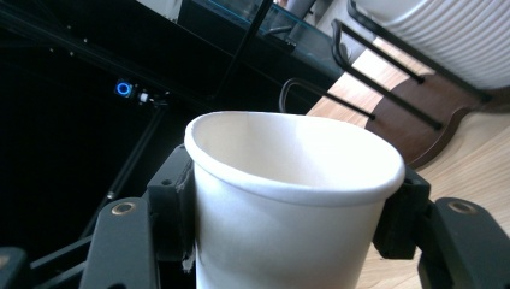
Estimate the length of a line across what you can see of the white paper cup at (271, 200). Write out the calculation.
True size ≈ 4.8 cm
Edge pixels: (196, 200), (384, 200)
Size in the image = 384 - 196 = 188 px
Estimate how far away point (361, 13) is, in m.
0.175
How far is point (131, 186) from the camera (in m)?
1.194
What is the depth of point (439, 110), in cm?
23.0
